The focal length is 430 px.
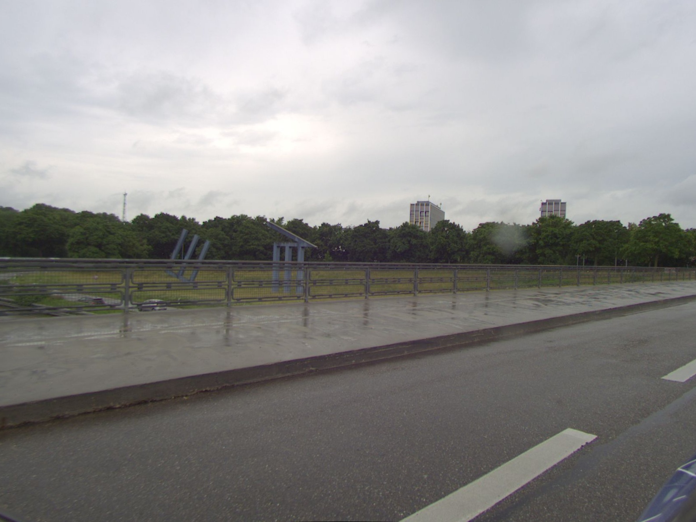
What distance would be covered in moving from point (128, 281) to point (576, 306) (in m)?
12.0

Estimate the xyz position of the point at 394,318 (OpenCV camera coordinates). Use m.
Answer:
(1.01, 1.20, 9.41)

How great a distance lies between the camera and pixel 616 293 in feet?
60.3

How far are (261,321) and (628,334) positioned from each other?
787 cm

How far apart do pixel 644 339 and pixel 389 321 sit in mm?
5284

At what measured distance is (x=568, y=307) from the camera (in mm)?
12483

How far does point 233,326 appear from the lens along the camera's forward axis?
769 centimetres

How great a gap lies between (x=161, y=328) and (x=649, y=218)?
86.9 m

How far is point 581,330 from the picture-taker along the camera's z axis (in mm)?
9976

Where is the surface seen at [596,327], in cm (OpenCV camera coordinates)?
(598, 153, 1046)

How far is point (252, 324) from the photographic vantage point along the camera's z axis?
26.3 ft

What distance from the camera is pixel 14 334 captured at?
6.30m

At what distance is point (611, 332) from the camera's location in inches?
384

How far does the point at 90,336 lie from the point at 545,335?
8.50 meters

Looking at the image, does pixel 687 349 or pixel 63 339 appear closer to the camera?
pixel 63 339

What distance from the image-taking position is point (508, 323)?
9.36m

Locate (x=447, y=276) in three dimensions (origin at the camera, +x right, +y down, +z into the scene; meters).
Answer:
(3.54, 0.52, 15.34)

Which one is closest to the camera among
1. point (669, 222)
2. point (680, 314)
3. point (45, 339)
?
point (45, 339)

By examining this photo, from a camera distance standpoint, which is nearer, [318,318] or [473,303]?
[318,318]

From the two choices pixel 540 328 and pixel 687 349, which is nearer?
pixel 687 349

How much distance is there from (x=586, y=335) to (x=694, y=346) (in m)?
1.80

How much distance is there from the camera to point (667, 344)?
8324mm

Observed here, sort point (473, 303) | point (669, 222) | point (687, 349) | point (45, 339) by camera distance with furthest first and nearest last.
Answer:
point (669, 222), point (473, 303), point (687, 349), point (45, 339)
